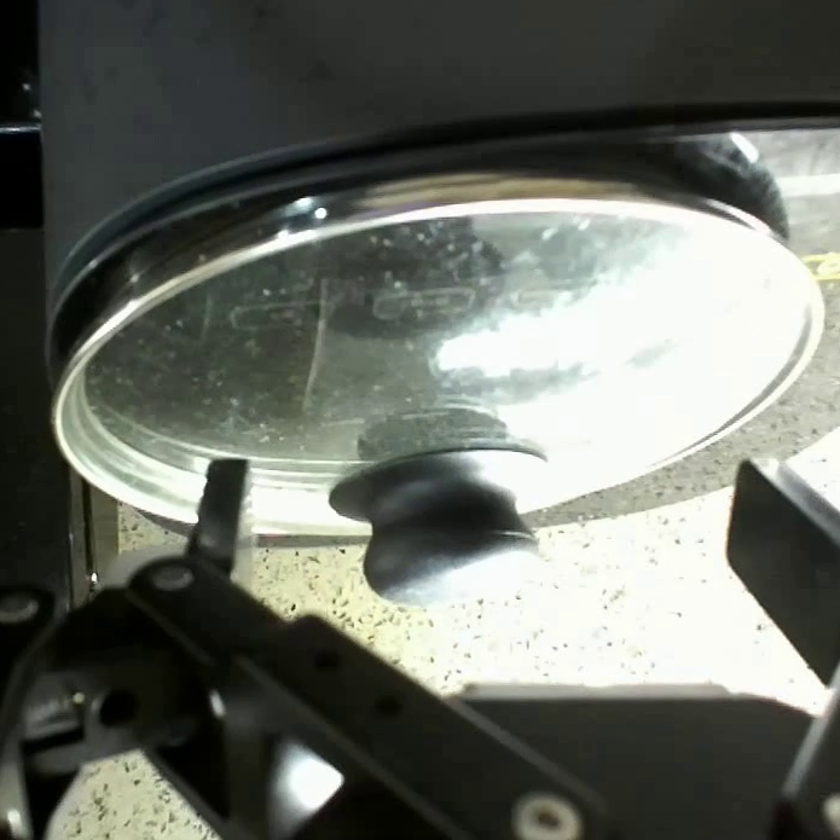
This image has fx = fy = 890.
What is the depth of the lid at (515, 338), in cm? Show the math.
Actual size ≈ 16.9 cm
Endpoints: (57, 399), (820, 298)
Apparent size = sqrt((820 - 57)^2 + (399 - 298)^2) = 770 px
Distance from the camera = focal length * actual size / apparent size = 890 * 16.9 / 770 = 19.5 cm
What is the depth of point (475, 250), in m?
0.170
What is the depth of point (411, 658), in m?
0.410
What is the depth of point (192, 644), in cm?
10.2
